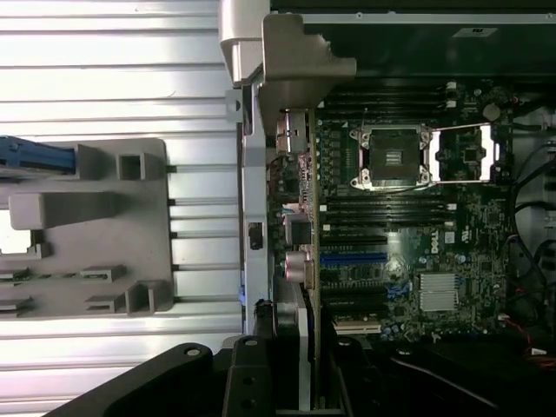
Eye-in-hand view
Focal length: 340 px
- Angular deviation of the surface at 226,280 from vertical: 90 deg
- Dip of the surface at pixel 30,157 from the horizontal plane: 88 deg
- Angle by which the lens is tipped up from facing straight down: 3 deg
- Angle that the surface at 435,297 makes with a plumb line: 88 deg
